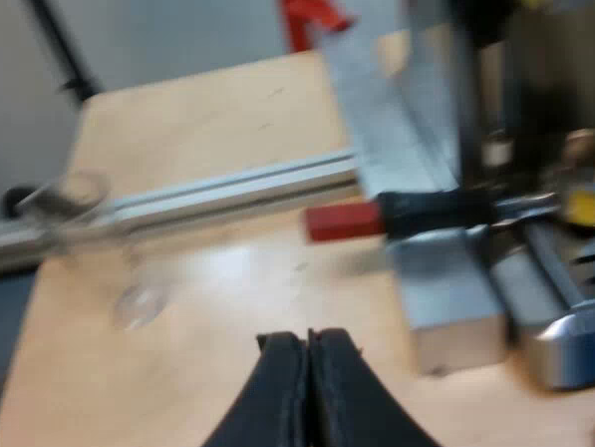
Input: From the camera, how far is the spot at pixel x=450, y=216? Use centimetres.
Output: Approx. 36.1 centimetres
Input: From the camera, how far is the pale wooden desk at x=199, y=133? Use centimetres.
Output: Approx. 62.5 centimetres
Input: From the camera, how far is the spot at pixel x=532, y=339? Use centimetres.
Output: Approx. 32.3 centimetres
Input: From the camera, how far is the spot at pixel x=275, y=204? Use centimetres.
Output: Approx. 50.7 centimetres
